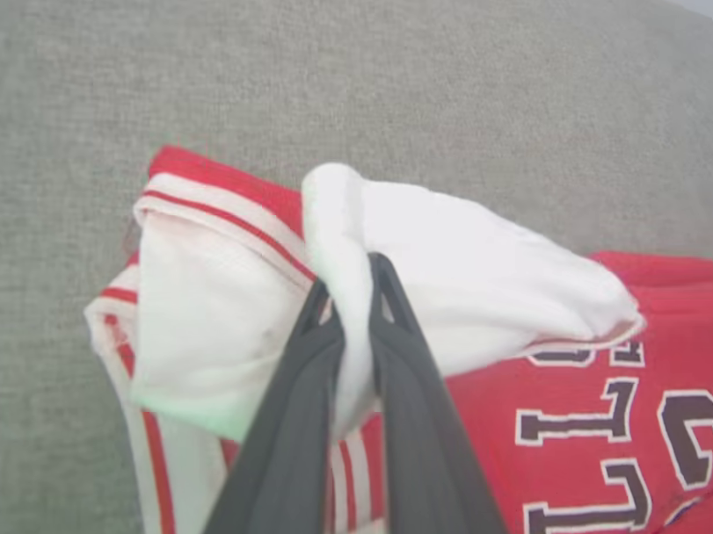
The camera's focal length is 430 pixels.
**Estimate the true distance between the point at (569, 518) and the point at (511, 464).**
3cm

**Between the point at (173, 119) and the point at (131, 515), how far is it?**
13cm

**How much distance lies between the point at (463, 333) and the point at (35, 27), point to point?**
19cm

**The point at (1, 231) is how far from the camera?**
13cm

